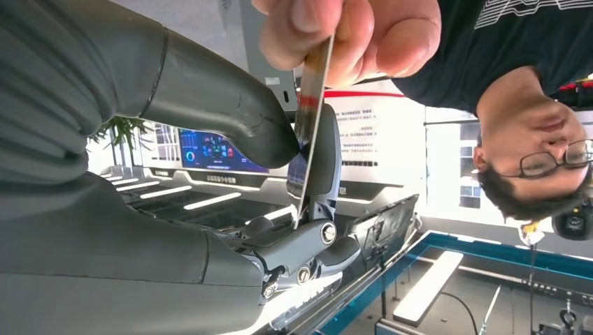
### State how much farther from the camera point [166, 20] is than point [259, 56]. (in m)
1.53m

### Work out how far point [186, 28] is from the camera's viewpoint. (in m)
2.94m

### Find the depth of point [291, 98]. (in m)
1.24m

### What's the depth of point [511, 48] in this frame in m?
0.61m

